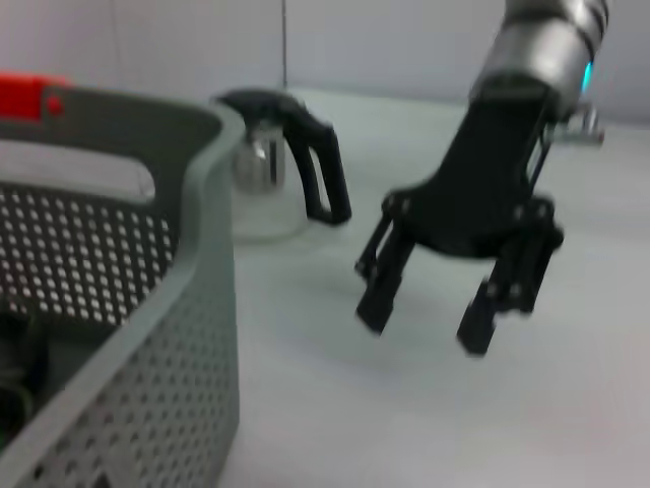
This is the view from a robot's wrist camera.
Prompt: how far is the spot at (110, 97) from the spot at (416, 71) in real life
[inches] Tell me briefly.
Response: ~25 in

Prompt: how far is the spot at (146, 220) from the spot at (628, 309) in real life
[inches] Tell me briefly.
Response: ~14 in

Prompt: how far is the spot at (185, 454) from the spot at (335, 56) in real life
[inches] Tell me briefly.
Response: ~29 in

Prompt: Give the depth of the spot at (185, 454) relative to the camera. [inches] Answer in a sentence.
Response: It's roughly 11 in from the lens.

